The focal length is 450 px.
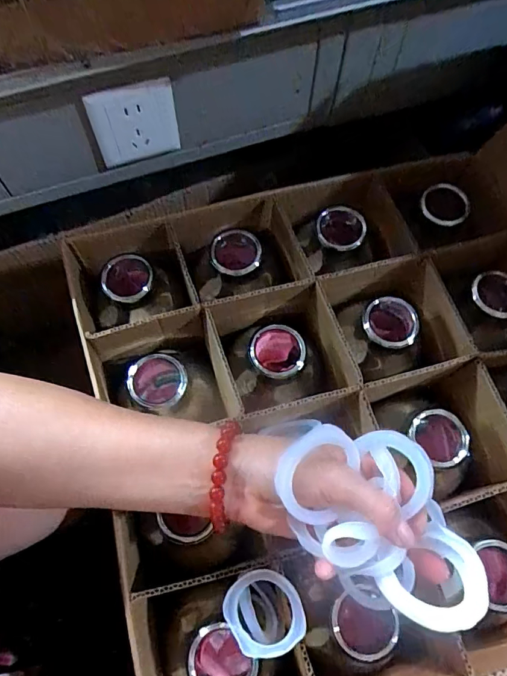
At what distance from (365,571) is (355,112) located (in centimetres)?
51.3

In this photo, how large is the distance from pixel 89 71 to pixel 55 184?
0.15m

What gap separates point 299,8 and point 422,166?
19.7 cm

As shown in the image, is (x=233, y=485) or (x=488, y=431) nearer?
(x=233, y=485)

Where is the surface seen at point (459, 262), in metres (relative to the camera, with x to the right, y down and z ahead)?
(0.212, -0.077, 0.475)

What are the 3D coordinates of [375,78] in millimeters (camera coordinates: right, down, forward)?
(140, -298, 532)

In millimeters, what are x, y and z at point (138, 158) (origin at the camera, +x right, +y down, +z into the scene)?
(-127, -197, 496)

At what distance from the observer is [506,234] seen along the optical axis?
47.3 cm

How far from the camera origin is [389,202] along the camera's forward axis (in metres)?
0.48

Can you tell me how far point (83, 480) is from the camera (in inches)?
11.28

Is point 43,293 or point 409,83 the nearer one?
point 409,83

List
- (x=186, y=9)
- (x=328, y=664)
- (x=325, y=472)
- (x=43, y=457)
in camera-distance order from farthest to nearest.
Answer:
(x=328, y=664) → (x=186, y=9) → (x=43, y=457) → (x=325, y=472)

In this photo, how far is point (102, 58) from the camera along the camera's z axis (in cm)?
38.6

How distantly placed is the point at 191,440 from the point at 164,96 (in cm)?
34.8

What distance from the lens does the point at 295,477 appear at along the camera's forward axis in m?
0.26

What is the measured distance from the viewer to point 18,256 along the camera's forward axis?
1.872ft

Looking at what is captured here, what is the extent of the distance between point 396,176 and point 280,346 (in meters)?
0.23

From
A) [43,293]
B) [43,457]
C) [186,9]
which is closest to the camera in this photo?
[43,457]

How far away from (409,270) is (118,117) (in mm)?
330

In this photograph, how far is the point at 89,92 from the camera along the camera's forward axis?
1.373 feet

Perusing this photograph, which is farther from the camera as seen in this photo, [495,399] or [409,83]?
[409,83]

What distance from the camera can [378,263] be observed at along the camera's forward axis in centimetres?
44.3

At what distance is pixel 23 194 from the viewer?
49.4 cm
